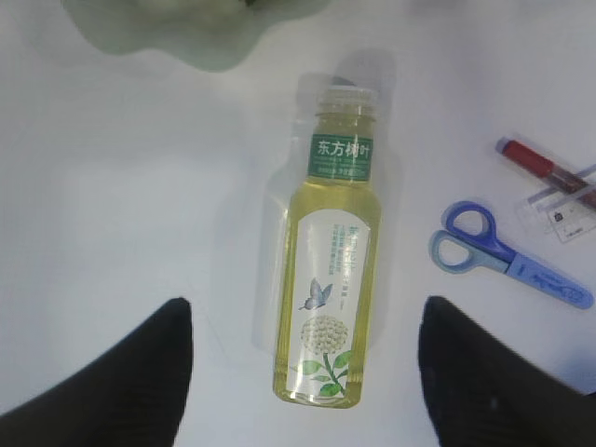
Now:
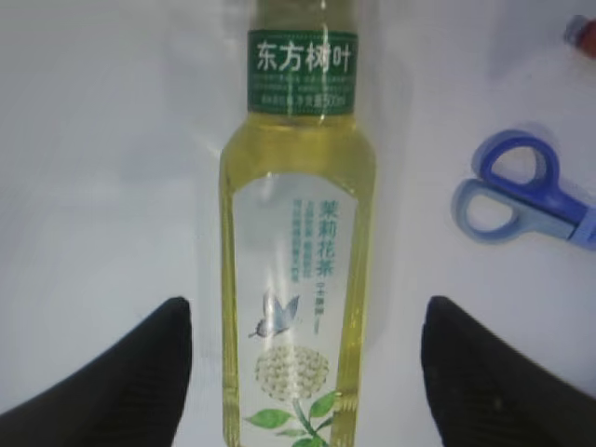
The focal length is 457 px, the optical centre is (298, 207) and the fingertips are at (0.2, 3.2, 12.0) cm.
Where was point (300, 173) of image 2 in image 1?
[338, 209]
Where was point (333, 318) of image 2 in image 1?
[352, 300]
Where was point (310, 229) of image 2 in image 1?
[342, 242]
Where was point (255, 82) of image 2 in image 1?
[315, 160]
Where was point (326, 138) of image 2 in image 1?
[353, 192]
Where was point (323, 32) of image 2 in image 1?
[355, 137]
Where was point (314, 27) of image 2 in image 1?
[350, 134]
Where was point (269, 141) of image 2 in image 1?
[321, 191]
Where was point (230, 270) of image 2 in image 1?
[291, 266]
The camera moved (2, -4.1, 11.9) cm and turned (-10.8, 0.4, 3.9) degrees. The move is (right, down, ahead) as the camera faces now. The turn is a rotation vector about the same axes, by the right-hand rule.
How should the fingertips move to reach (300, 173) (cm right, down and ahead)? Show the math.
In image 1: (338, 209)
Lens distortion: small
With the camera's turn undone = (338, 209) rotated by (10.8, -0.4, -3.9) degrees = (333, 119)
Parallax in y = 119 - 173 = -54 px
Pixels from centre = 119 - 207 = -88 px
Depth = (focal length × move down - pixels from centre × move ahead) / parallax = (457 × (-4.1) - (-88) × 11.9) / (-54) = (-1873.7 - (-1047.2)) / (-54) = -826.5 / (-54) = 15.3 cm
Right of the camera = (x - centre x) × depth / focal length = (300 - 298) × 15.3 / 457 = 0.1 cm
Down from the camera = (y - centre y) × depth / focal length = (173 - 207) × 15.3 / 457 = -1.1 cm
From the fingertips = (right, down, depth) - fingertips = (0.1, -1.1, 15.3) - (0.2, 3.2, 12.0) = (-0.1, -4.3, 3.3) cm
Would the fingertips close on that exact spot? no
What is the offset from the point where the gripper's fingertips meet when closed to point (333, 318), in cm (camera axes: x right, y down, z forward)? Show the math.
In image 1: (352, 300)
Lens distortion: small
With the camera's turn undone = (352, 300) rotated by (10.8, -0.4, -3.9) degrees = (351, 209)
Parallax in y = 209 - 318 = -109 px
Pixels from centre = 209 - 207 = 2 px
Depth = (focal length × move down - pixels from centre × move ahead) / parallax = (457 × (-4.1) - 2 × 11.9) / (-109) = (-1873.7 - 23.8) / (-109) = -1897.5 / (-109) = 17.4 cm
Right of the camera = (x - centre x) × depth / focal length = (333 - 298) × 17.4 / 457 = 1.3 cm
Down from the camera = (y - centre y) × depth / focal length = (318 - 207) × 17.4 / 457 = 4.2 cm
From the fingertips = (right, down, depth) - fingertips = (1.3, 4.2, 17.4) - (0.2, 3.2, 12.0) = (1.1, 1.0, 5.4) cm
Would the fingertips close on that exact spot? no
